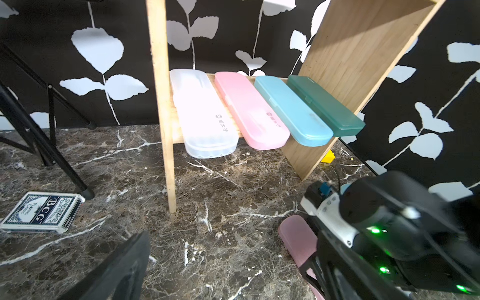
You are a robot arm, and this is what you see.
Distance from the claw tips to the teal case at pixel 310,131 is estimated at 0.234 metres.
